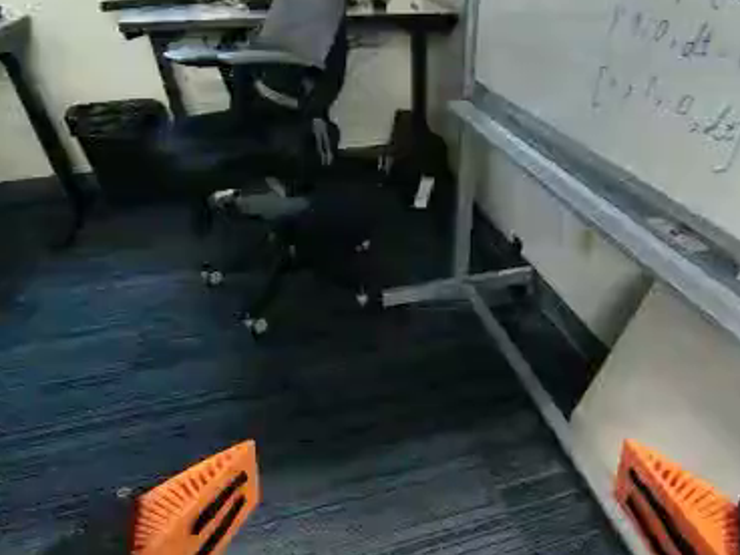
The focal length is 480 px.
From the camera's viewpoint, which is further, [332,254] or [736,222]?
[332,254]

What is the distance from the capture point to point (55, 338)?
1.65 meters

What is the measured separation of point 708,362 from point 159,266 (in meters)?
1.86

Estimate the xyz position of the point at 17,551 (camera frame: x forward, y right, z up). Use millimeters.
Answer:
(1033, -753, -588)

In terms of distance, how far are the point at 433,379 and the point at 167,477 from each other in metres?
0.73

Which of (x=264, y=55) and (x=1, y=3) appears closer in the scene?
(x=264, y=55)

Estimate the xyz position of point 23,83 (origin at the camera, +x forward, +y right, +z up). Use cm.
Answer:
(218.9, -136.7, 75.4)

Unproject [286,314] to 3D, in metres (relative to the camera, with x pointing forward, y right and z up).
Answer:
(1.679, -0.280, -0.133)

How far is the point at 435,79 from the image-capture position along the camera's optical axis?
2466 millimetres

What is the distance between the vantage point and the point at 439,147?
2386 millimetres

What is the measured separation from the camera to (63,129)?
2491mm

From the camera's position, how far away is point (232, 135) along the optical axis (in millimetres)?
1527

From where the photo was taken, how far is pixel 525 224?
5.574 feet

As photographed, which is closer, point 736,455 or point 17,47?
point 736,455

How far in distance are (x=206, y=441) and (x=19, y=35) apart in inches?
74.86

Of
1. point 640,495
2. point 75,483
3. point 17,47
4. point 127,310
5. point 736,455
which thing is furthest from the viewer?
point 17,47

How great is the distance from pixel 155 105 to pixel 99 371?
1.39 metres

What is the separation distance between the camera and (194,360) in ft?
4.96

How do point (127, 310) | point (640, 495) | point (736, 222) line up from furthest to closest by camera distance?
point (127, 310)
point (736, 222)
point (640, 495)

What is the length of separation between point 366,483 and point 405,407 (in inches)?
10.00

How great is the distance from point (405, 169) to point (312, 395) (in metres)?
1.43

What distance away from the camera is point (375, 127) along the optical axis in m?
2.75

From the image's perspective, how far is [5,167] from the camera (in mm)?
2515
